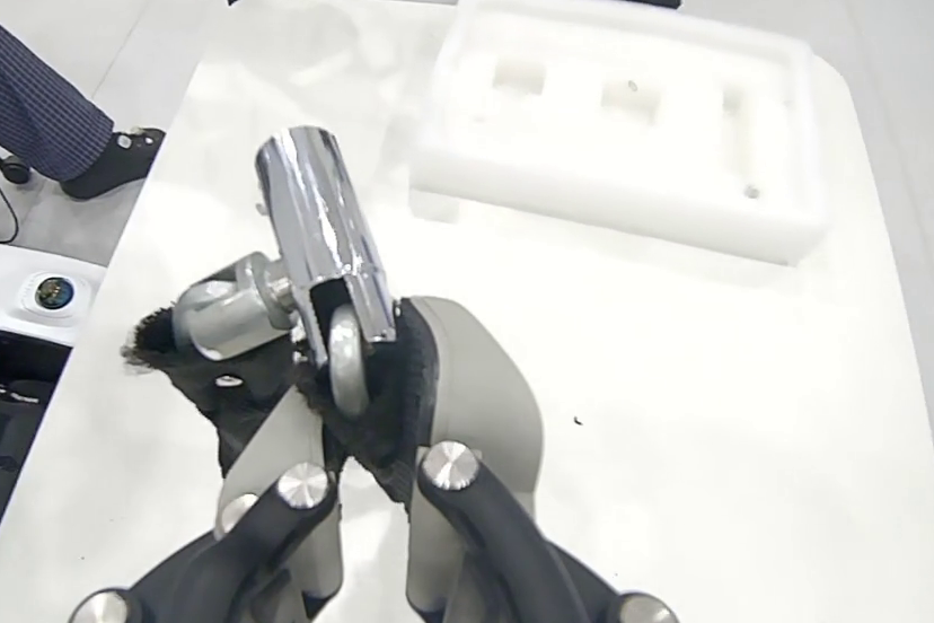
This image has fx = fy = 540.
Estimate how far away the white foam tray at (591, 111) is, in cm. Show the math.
Actual span ≈ 30.2 cm
Edges: (427, 93), (818, 149)
Span in pixels = √((818 - 427)² + (149 - 93)²) = 395 px
Distance = focal length × actual span / span in pixels = 540 × 30.2 / 395 = 41.3 cm
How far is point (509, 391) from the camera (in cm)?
10.1
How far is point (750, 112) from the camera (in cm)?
40.7
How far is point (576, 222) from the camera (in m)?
0.41
